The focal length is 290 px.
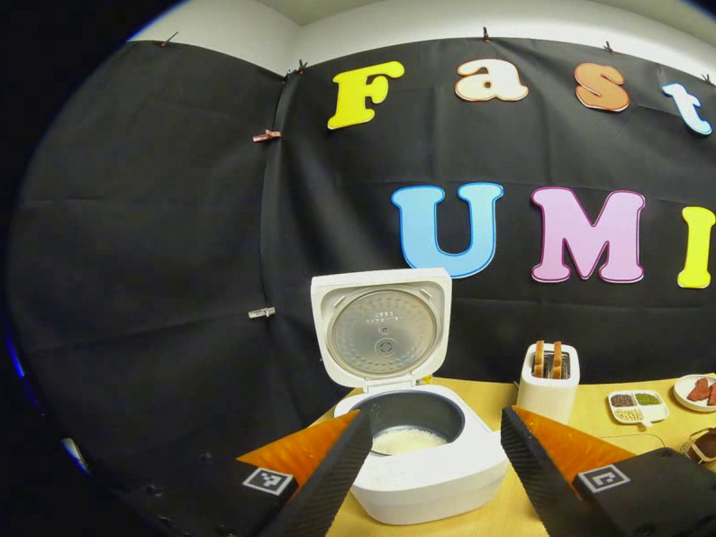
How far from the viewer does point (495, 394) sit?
0.635 metres

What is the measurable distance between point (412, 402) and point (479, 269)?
459 mm

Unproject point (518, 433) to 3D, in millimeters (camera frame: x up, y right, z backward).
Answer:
(-84, 66, -93)

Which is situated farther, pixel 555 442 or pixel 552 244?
pixel 552 244

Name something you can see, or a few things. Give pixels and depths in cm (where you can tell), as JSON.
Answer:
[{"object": "rice cooker", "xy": [413, 457], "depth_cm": 26.6}, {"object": "small brownish holder", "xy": [707, 446]}]

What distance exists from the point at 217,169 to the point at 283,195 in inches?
10.70

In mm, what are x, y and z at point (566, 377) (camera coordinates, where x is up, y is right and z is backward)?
(-242, 386, -408)

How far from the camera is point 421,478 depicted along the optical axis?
22.8 cm

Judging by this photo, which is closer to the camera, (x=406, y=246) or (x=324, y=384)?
(x=406, y=246)

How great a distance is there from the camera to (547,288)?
0.662 meters

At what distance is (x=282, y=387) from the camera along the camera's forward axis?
3.295 feet

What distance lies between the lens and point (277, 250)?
100.3cm

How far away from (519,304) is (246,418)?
3.299 feet

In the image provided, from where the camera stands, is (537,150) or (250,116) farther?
(250,116)

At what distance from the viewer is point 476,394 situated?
2.152 ft

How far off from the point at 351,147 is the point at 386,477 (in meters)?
0.966

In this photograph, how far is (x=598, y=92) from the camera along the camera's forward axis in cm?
48.9

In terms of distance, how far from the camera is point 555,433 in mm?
82
